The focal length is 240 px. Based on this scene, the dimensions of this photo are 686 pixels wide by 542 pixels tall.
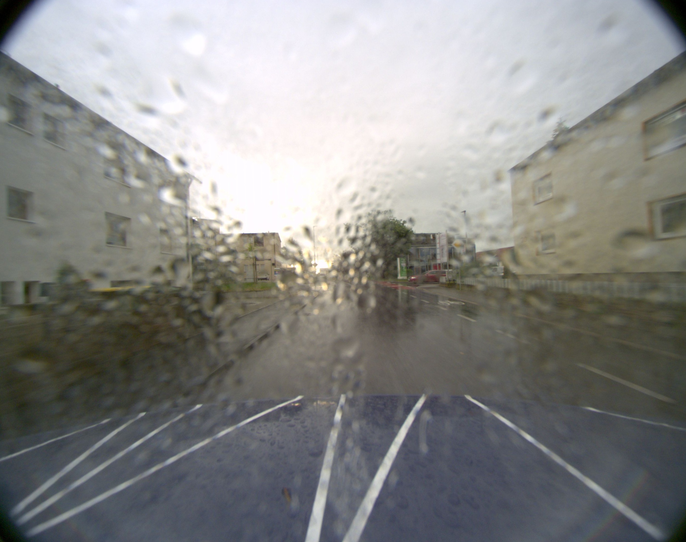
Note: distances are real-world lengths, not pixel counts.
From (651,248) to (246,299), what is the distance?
1740 cm

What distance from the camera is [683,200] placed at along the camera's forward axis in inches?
298

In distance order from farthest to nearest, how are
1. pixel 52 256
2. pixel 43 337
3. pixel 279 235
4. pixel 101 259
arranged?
pixel 279 235, pixel 101 259, pixel 52 256, pixel 43 337

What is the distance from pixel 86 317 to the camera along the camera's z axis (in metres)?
3.25

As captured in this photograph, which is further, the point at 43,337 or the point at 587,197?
the point at 587,197

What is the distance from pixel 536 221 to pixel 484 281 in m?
5.10

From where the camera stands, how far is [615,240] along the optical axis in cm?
943

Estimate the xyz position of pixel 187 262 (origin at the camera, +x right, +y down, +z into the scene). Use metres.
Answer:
(-8.93, -0.65, 13.71)

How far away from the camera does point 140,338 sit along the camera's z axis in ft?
14.6

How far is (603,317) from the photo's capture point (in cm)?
628

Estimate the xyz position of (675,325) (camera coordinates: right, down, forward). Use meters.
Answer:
(6.73, 1.05, 4.90)

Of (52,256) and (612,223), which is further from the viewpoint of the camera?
(612,223)

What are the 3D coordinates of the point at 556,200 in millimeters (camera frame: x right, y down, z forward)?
(10599, -3659, 12043)

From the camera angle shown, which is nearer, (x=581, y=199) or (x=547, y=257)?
(x=581, y=199)

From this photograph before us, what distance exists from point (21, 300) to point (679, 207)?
67.4 ft

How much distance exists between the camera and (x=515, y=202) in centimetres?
1506

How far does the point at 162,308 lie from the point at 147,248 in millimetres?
8891

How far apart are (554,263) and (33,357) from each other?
1735cm

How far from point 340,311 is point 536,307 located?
22.2ft

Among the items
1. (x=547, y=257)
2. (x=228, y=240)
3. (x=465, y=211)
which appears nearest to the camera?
(x=547, y=257)

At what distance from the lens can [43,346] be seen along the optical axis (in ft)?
9.34

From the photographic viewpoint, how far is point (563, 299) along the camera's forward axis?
7501 millimetres

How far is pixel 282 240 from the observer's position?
70.0 m
